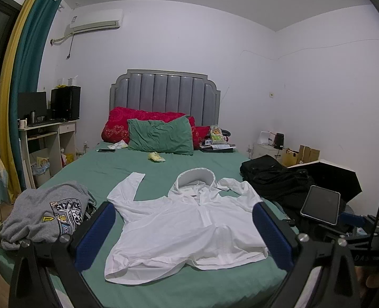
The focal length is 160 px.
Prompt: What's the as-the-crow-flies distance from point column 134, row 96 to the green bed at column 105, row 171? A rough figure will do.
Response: Roughly 1419 mm in a straight line.

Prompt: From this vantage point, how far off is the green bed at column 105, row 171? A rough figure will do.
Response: About 942 mm from the camera.

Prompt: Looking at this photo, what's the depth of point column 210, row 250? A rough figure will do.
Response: Around 411 mm.

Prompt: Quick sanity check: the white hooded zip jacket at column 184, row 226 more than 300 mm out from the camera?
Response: yep

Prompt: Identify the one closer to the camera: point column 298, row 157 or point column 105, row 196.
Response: Point column 105, row 196 is nearer.

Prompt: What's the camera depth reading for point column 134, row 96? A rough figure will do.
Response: Depth: 2019 mm.

